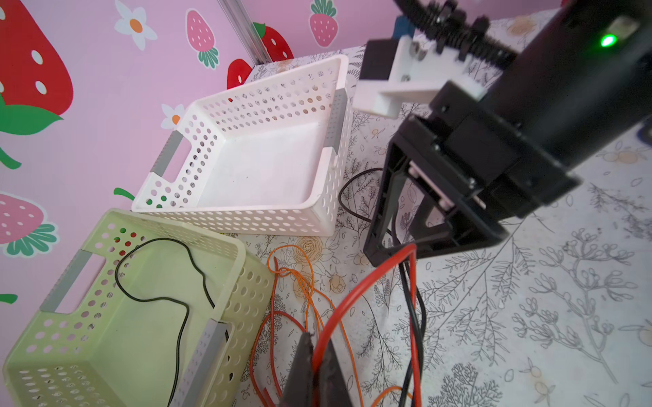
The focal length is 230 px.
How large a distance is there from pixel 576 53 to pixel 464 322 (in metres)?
0.18

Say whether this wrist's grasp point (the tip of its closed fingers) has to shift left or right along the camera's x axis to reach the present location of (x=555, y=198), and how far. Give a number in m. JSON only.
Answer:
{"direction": "right", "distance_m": 0.093}

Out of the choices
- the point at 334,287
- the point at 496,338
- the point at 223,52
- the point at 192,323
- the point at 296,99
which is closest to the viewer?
the point at 496,338

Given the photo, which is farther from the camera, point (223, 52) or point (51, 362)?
point (223, 52)

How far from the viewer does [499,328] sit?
181mm

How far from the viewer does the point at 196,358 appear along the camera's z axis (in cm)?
17.7

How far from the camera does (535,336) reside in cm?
17.1

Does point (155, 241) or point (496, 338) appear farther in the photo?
point (155, 241)

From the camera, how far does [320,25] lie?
1.615ft

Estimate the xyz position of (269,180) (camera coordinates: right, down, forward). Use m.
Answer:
(-0.074, -0.048, 0.357)

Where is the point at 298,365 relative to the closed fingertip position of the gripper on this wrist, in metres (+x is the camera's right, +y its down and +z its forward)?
(-0.005, -0.006, -0.022)

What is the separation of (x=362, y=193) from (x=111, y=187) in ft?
1.45

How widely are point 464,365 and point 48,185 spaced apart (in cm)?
57.0

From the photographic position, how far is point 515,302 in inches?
7.24

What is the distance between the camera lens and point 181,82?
47.4cm

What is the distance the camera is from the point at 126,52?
1.293 ft

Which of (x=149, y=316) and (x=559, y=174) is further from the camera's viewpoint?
(x=149, y=316)

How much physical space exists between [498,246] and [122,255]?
1.628 feet

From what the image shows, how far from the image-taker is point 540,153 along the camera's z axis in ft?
0.29

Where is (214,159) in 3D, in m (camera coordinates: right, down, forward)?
(-0.194, -0.096, 0.436)

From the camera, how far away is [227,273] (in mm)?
305

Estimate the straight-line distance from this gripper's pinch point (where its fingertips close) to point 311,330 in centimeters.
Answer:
15.4

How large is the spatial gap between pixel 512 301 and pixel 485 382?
63mm

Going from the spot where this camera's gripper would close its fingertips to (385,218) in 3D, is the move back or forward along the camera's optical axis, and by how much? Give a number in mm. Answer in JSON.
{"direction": "forward", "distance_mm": 48}

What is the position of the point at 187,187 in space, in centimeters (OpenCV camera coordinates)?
(-22.0, -4.2, 38.9)

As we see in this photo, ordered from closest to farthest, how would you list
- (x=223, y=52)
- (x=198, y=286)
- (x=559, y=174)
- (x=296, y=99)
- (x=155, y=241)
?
(x=559, y=174) < (x=198, y=286) < (x=296, y=99) < (x=155, y=241) < (x=223, y=52)

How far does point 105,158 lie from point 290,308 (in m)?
0.41
